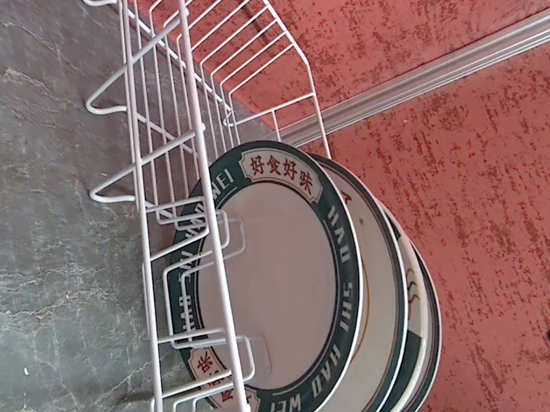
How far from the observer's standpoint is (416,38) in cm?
76.7

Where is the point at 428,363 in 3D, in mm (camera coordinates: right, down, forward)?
(105, 109, 370)

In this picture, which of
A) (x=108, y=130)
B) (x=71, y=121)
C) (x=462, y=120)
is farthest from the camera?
(x=462, y=120)

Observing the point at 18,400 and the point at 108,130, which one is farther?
the point at 108,130

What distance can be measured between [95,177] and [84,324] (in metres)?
0.11

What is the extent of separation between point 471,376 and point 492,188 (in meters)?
0.27

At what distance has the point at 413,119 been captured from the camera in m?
0.88

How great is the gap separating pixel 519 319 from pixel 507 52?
0.39 m

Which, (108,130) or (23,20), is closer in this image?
(23,20)

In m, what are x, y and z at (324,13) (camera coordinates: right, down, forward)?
(0.056, -0.238, 0.633)

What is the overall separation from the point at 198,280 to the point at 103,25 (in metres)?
0.24

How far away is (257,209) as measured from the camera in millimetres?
323

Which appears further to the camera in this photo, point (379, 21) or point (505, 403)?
point (505, 403)

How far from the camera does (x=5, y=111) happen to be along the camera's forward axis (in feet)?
0.83

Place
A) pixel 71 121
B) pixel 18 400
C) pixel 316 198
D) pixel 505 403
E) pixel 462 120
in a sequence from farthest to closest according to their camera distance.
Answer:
pixel 462 120, pixel 505 403, pixel 71 121, pixel 316 198, pixel 18 400

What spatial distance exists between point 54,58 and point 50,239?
144mm

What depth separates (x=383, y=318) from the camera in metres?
0.28

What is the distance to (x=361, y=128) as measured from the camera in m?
0.91

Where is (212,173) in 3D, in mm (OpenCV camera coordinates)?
(-51, -24, 344)

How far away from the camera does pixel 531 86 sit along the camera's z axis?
32.47 inches

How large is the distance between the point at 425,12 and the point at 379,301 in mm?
537

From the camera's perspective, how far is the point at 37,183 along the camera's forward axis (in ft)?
0.86

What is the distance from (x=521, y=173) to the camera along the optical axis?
2.643 ft
